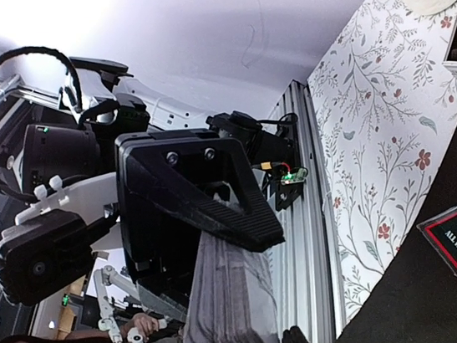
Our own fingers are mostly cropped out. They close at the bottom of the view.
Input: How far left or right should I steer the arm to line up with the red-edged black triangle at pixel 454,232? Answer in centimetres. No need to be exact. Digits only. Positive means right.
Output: +15
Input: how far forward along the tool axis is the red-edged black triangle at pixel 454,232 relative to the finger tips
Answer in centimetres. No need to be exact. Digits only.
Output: 8
